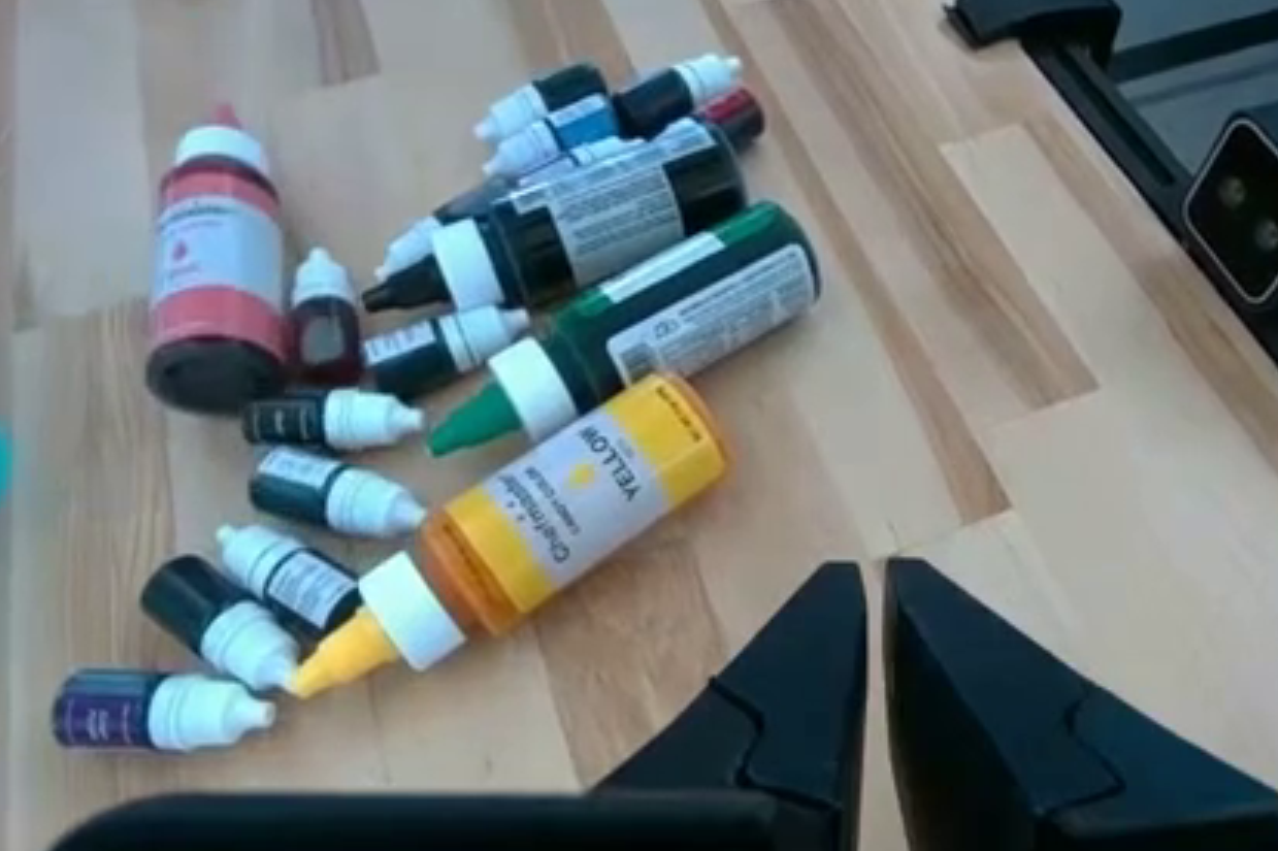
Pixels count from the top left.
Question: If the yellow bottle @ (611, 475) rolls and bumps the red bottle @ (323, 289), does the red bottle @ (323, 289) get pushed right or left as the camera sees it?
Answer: left

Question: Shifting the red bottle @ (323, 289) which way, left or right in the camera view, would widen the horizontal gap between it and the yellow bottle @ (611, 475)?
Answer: left

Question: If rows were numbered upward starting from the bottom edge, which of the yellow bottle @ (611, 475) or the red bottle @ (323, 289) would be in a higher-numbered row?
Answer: the red bottle

